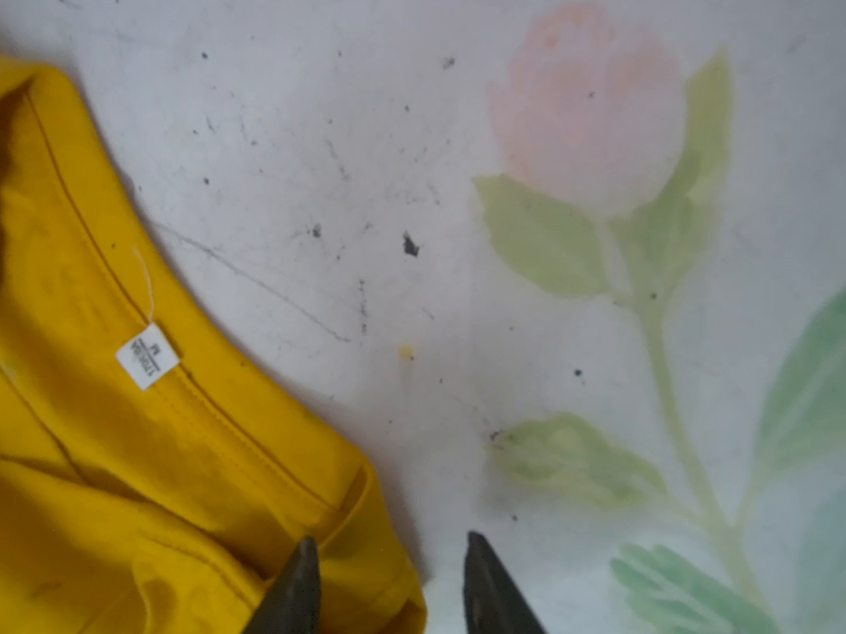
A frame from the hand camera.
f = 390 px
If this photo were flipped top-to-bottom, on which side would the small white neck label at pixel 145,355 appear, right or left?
Left
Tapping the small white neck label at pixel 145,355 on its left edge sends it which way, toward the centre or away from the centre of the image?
Toward the centre
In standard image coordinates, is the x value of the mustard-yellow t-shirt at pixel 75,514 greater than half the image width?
No
